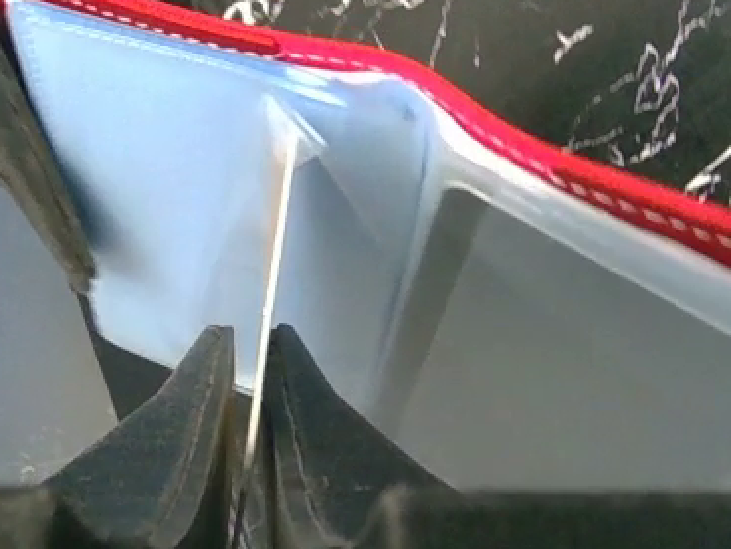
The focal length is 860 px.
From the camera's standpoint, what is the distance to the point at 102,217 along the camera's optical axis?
0.156 metres

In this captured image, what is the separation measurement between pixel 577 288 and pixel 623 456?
0.036 meters

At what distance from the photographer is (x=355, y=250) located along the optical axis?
14.0 centimetres

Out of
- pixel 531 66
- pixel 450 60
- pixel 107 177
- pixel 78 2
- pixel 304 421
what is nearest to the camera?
pixel 304 421

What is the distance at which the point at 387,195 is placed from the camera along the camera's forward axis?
0.428ft

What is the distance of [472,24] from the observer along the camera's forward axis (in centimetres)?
32.7

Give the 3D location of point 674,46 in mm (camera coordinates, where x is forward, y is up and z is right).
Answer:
(281, 72, 97)

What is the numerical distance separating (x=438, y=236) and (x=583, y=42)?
7.64 inches

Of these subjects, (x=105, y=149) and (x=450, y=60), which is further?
(x=450, y=60)

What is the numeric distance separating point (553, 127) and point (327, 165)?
19.0 cm

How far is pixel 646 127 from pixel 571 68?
3.5cm

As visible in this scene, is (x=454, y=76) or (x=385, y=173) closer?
(x=385, y=173)

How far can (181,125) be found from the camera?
13.7 cm

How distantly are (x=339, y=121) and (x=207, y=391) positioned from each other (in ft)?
0.145

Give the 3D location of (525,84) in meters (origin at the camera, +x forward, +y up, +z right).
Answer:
(0.312, 0.068, 0.056)

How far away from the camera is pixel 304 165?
0.435ft

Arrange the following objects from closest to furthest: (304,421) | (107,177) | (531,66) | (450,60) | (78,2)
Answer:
(304,421) → (78,2) → (107,177) → (531,66) → (450,60)

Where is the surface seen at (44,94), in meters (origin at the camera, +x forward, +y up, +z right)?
(0.142, 0.031, -0.056)

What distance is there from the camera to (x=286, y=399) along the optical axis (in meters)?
0.106

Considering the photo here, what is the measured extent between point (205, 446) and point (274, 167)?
5.7cm

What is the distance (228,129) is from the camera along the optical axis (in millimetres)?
134

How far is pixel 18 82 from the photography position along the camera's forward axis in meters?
0.144

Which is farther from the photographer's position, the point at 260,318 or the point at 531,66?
the point at 531,66
